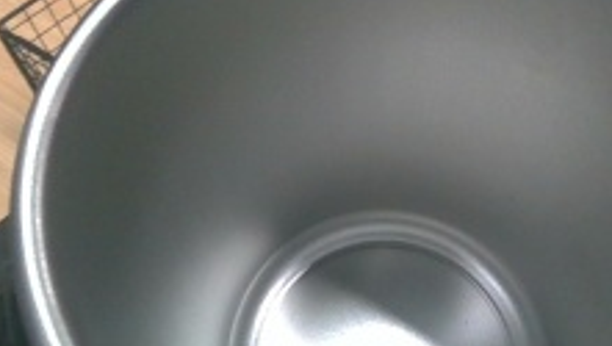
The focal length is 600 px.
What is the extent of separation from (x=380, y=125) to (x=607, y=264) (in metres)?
0.04

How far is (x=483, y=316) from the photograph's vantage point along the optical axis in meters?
0.12

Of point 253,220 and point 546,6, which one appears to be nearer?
point 546,6

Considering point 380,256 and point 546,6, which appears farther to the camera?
point 380,256

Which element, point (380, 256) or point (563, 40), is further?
point (380, 256)

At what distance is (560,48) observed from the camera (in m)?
0.09

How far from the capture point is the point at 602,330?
9.5 cm

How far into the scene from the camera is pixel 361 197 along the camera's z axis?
12.2cm

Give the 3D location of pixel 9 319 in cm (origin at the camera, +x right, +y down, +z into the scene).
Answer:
(-3.1, 1.5, 6.6)

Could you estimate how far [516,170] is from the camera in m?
0.10

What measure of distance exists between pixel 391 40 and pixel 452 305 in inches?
2.14

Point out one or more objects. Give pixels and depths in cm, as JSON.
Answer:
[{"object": "cup", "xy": [463, 178], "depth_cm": 11.3}]

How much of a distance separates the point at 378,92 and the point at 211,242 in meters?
0.04

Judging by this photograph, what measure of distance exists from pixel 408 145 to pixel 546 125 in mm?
26

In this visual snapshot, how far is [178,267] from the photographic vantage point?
9.6 centimetres

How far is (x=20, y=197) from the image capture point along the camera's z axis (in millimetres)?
65

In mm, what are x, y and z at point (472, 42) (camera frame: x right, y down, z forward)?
(27, -21, 96)

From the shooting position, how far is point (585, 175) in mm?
96
